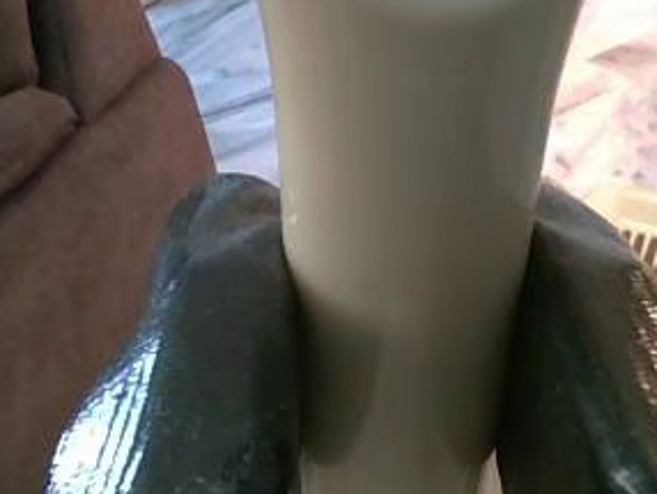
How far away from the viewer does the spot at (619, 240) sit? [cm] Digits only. 8.3
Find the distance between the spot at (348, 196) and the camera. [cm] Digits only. 7.0
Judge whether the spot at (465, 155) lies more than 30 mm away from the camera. yes
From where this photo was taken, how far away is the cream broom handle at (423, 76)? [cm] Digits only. 6.3
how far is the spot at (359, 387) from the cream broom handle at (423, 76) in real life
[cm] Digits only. 3.0
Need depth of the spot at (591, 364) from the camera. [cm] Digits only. 6.9
